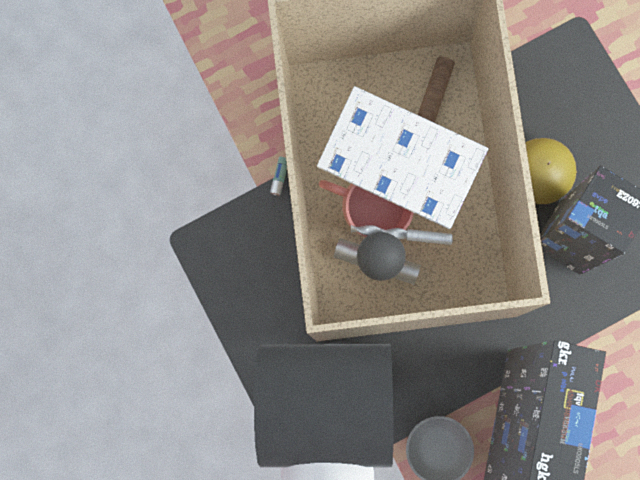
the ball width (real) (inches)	2.2
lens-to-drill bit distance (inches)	43.4
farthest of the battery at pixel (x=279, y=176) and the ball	battery
